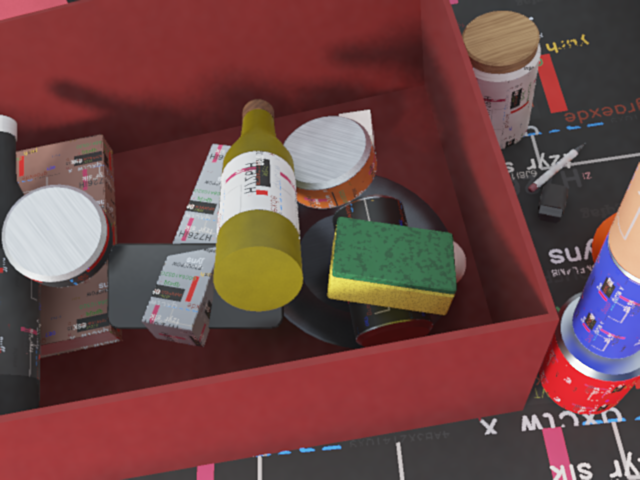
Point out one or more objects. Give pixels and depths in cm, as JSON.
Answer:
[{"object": "jar", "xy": [505, 69], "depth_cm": 59.3}, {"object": "can", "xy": [331, 161], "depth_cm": 54.3}]

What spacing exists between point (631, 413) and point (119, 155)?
63.2 cm

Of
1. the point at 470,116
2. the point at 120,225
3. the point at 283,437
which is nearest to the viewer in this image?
the point at 470,116

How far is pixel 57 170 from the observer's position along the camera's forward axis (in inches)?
26.28

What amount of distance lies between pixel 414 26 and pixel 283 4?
14.6cm

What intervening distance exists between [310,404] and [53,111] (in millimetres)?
475

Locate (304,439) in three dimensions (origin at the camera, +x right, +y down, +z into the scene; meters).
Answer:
(-0.014, 0.175, 0.556)

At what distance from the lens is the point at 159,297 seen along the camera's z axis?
21.34 inches

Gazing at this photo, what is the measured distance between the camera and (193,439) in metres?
0.507

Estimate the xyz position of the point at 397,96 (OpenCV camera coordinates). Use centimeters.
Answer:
(9.3, -17.3, 76.0)

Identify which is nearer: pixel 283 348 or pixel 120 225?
pixel 283 348

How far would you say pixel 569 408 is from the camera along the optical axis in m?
0.549

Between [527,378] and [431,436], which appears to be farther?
[431,436]

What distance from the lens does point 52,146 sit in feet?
2.240

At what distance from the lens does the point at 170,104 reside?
735 millimetres

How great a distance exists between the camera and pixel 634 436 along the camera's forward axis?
54.0 cm

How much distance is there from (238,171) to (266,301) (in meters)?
0.106

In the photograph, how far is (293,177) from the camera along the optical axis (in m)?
0.504
